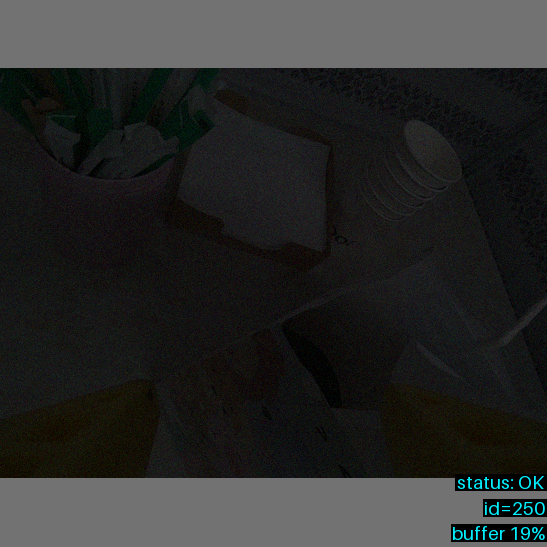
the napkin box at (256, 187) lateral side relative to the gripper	left
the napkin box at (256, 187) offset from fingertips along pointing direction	37.2 cm
